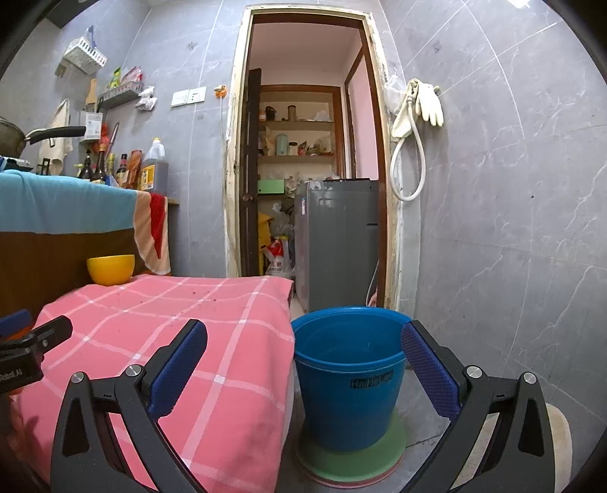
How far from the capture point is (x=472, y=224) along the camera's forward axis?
62.2cm

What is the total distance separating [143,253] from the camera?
642 millimetres

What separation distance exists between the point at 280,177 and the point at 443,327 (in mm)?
1914

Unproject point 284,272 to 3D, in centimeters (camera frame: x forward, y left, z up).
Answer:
(188.9, 13.3, -15.5)

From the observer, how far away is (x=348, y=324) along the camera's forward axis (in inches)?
21.89

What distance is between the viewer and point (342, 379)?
322 millimetres

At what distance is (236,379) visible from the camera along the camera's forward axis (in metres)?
0.199

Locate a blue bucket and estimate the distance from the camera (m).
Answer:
(347,376), 0.317 m

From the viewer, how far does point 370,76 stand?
37.86 inches

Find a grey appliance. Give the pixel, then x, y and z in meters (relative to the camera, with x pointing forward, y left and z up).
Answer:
(338,243), at (1.353, -0.217, 0.056)

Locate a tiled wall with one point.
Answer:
[512,228]

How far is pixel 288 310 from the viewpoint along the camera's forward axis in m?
0.375

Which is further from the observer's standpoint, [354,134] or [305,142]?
[305,142]

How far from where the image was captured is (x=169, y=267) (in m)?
0.755

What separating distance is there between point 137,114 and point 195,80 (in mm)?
339

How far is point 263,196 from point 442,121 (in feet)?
5.261

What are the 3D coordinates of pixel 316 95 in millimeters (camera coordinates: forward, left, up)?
(2054, -164, 1662)

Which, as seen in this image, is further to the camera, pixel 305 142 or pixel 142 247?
pixel 305 142

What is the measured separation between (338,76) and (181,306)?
2.634m

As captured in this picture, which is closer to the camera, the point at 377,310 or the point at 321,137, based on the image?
the point at 377,310
